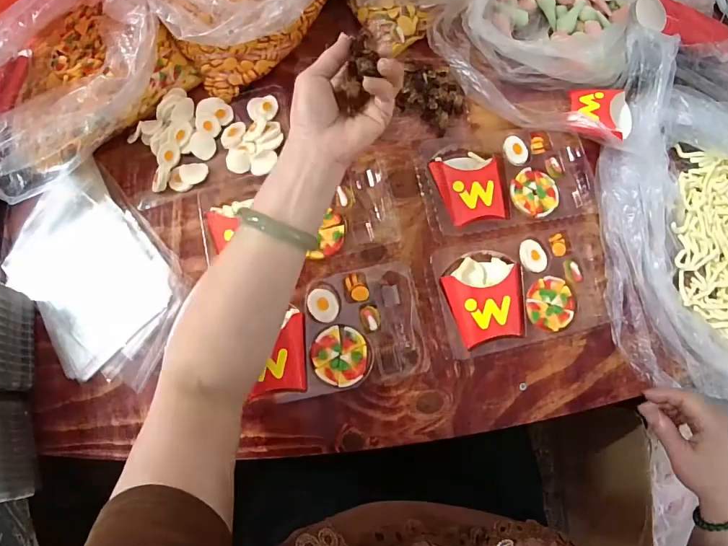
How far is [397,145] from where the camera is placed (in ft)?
1.591

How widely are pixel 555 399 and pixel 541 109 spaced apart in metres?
0.346

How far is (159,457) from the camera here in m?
0.246

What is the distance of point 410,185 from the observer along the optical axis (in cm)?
47.1

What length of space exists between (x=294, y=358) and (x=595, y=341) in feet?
1.053

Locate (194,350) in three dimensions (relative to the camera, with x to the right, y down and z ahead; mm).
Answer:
(-127, 57, 311)

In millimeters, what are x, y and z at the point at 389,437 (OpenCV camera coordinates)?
(24, 162, 416)

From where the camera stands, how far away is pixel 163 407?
29.1 centimetres

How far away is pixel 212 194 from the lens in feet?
1.544

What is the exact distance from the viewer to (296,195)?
336mm

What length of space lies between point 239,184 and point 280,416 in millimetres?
255

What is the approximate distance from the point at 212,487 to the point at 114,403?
27.1cm

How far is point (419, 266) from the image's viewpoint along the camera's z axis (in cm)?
44.8

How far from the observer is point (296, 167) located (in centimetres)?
33.7

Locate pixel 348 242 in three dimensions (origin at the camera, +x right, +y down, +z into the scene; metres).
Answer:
(-0.016, -0.031, 0.449)

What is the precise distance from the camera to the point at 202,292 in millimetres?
323

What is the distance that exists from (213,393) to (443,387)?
8.93 inches

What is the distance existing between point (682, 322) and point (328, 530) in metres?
0.435
